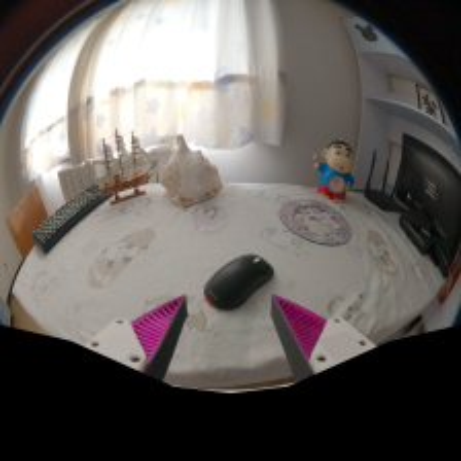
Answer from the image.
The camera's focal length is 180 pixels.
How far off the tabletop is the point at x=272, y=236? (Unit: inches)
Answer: 0.0
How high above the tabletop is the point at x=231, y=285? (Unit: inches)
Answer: 0.9
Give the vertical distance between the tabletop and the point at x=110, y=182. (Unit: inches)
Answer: 3.0
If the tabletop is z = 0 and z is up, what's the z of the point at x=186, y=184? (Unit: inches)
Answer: 2.2
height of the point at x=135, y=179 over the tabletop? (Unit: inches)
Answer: 2.5
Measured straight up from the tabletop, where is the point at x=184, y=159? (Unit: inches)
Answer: 4.7
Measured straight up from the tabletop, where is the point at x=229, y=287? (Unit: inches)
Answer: 0.9
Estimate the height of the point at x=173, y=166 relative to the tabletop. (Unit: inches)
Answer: 3.9
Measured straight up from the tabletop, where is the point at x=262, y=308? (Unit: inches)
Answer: 0.0
